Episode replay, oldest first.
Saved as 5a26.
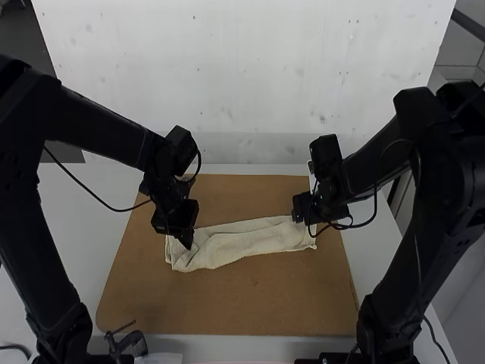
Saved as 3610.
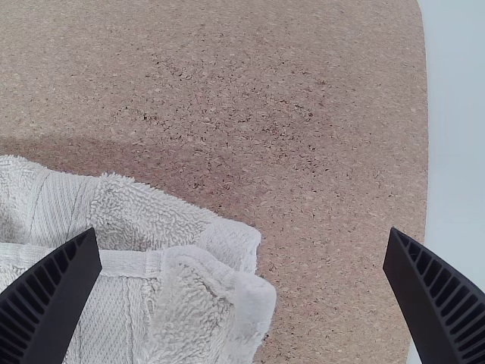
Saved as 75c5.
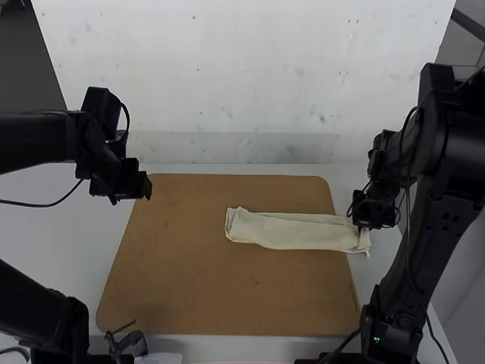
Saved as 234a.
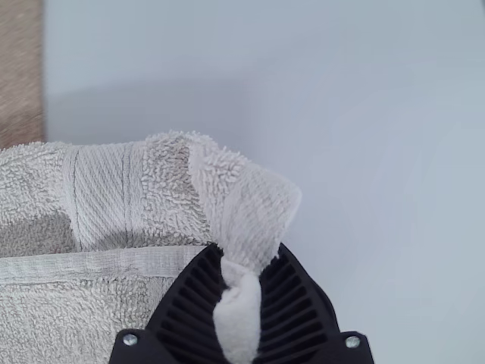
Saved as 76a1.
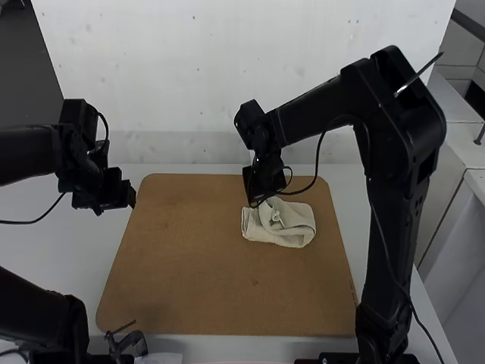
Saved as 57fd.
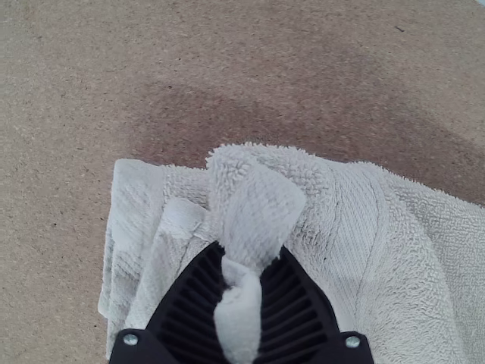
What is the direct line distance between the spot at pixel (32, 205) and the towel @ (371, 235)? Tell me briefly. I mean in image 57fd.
Roughly 15.5 centimetres.
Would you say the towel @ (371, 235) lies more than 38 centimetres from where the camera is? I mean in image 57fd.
no
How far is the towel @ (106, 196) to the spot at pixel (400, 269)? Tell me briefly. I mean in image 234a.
About 10.4 centimetres apart.
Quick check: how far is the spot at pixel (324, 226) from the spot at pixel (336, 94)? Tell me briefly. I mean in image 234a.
Roughly 4.4 centimetres in a straight line.
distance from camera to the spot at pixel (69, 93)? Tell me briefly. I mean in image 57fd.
Roughly 18.0 centimetres.
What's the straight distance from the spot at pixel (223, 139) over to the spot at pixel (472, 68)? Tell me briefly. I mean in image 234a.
~10.1 centimetres
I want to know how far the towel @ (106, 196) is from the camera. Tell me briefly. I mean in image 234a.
12.7 centimetres from the camera.
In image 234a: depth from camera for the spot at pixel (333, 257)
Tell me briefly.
13.8 centimetres or so.
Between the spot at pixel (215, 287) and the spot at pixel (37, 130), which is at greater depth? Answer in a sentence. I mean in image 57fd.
It's the spot at pixel (37, 130).
